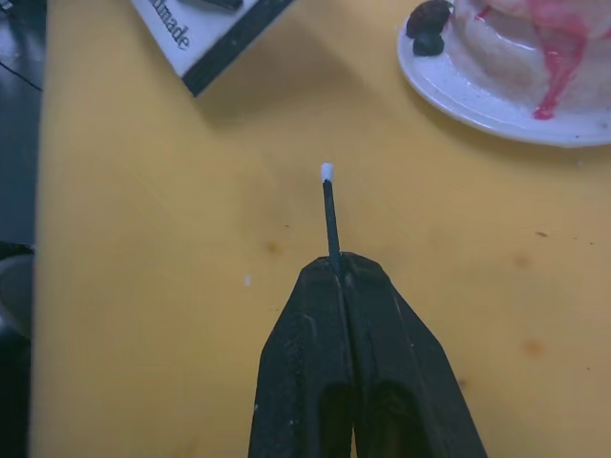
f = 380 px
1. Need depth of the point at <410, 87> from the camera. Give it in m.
Depth: 0.18 meters.
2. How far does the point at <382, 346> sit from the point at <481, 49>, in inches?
Around 5 inches, point to point.
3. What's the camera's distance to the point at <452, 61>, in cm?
That's 16 centimeters.
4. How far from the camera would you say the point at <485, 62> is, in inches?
Looks like 6 inches.
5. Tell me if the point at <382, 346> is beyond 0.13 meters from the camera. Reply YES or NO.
NO
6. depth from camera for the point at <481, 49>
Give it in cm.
Roughly 15 centimeters.
